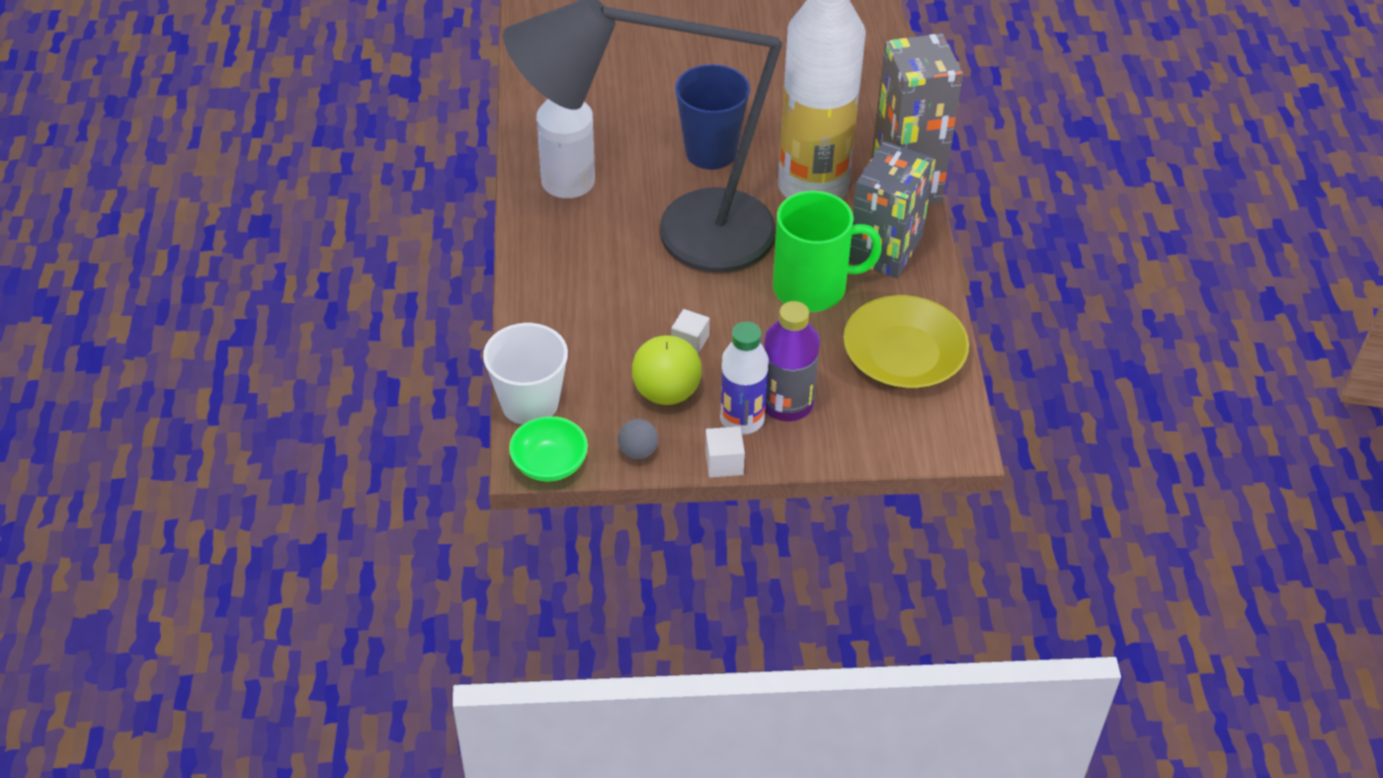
what depth is the cup at [527, 364] at -> 1.95 metres.
Guess how far the spot at pixel [918, 206] is from the lens. -> 2.05 metres.
Depth to the cube at [724, 451], please. -> 1.86 metres.
how far away is the bottle at [566, 149] from the camera in this shot -> 2.11 metres.
In this image, which is closer: the spot at pixel [575, 174] or the spot at pixel [1061, 59]? -> The spot at pixel [575, 174].
How far away does the spot at pixel [725, 217] sit from the point where this was shot? -> 2.10 metres.
Is the spot at pixel [838, 680] more in the foreground than the spot at pixel [396, 511]? Yes or no? -> Yes.
